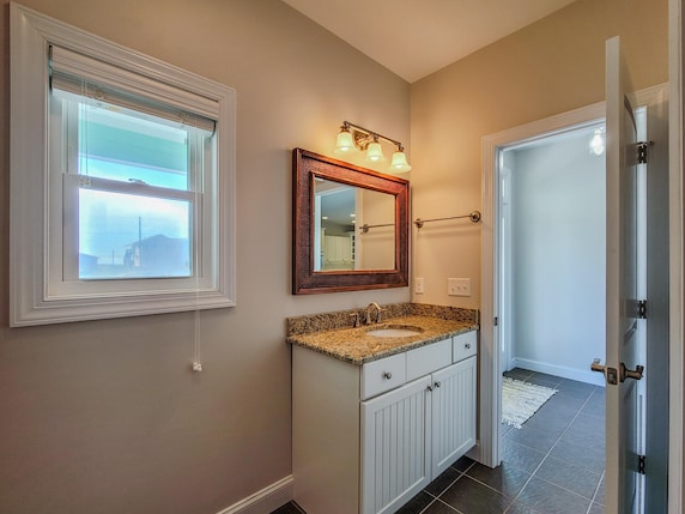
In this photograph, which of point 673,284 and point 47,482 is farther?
point 47,482

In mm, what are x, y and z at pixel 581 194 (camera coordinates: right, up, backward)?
(2462, 637, -3225)

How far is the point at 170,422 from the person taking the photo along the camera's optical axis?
4.22 ft

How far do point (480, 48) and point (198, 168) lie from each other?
6.21ft

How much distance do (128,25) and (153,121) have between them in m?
0.34

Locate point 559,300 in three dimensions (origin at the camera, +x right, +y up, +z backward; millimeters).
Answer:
(2364, -473, -3376)

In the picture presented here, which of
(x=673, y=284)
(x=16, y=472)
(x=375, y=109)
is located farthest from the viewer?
(x=375, y=109)

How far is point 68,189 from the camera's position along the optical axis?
1.13 meters

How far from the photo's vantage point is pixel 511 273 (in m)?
3.66

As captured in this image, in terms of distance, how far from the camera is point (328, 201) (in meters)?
1.89

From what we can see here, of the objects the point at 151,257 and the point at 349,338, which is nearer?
the point at 151,257

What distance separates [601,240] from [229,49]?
11.7 ft

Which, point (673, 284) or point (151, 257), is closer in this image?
point (673, 284)

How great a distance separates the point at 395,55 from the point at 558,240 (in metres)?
2.62

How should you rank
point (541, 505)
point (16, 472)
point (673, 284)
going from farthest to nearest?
point (541, 505), point (16, 472), point (673, 284)

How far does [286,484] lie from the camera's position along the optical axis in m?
1.62

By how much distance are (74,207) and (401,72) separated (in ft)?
7.05

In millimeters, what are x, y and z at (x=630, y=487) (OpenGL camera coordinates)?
(1179, -942, -1248)

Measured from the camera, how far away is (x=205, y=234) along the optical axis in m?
1.45

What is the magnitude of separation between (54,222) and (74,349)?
446 millimetres

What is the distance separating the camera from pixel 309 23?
5.97 feet

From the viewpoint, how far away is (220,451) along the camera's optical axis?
1.42 metres

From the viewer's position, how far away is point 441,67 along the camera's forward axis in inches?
87.7
